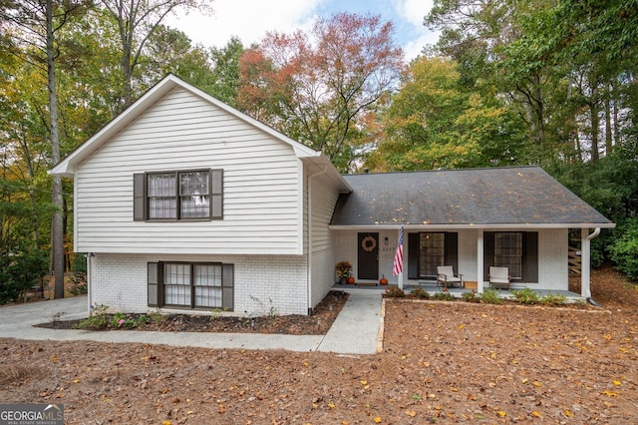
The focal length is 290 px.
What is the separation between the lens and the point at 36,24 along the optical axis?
35.8ft

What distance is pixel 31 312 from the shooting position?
9062 mm

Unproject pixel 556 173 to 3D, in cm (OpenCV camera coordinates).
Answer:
(1259, -209, 1517)

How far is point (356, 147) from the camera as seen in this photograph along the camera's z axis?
21266 millimetres

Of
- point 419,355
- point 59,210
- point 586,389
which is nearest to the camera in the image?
point 586,389

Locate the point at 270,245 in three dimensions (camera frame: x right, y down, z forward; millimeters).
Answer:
(-1184, 818, 7016)

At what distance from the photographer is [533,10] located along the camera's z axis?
14.6 metres

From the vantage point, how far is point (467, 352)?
514cm

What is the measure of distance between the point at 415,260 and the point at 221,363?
784 cm

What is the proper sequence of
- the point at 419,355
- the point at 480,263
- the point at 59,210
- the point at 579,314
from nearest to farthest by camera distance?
the point at 419,355, the point at 579,314, the point at 480,263, the point at 59,210

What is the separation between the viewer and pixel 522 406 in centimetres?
352

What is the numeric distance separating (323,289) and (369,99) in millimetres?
12733

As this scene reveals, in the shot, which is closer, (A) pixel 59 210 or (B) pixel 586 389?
(B) pixel 586 389

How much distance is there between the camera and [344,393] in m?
3.82

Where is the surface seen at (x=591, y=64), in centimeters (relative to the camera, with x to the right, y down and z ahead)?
(1538, -835, 1616)

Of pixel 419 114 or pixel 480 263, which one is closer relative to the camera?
pixel 480 263

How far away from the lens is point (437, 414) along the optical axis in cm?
335

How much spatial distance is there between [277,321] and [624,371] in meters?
6.31

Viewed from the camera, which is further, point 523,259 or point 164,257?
point 523,259

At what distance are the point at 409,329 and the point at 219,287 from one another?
16.4ft

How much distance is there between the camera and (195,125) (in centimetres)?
752

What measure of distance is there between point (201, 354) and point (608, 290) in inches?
540

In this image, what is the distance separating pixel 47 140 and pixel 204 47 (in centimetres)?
1096
